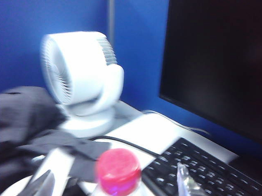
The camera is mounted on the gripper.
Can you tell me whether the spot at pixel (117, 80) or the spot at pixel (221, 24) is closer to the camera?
The spot at pixel (221, 24)

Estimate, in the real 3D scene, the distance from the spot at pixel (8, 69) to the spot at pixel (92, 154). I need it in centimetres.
34.5 cm

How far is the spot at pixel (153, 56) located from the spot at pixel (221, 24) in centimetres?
31.6 cm

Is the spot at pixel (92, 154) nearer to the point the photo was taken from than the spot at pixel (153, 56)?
Yes

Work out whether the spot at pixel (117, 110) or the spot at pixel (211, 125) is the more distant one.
The spot at pixel (117, 110)

